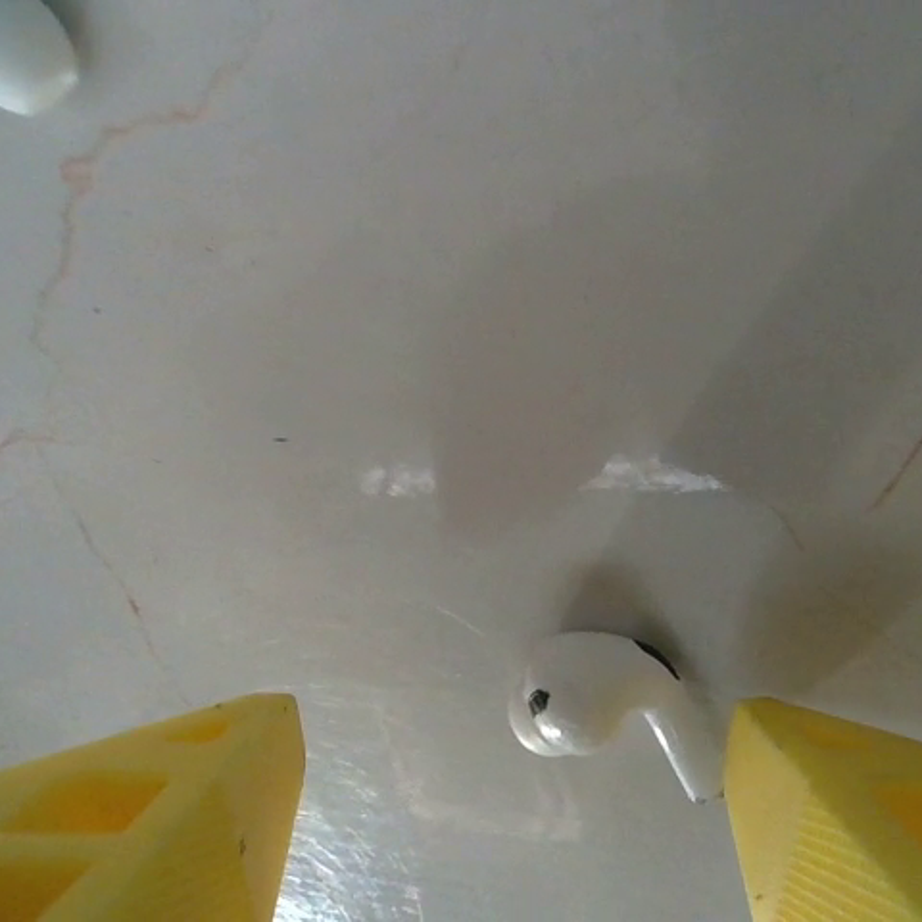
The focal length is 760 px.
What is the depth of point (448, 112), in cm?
7.4
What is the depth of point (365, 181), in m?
0.081
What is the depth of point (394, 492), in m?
0.101
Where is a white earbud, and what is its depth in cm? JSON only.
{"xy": [586, 680], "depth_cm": 9.7}
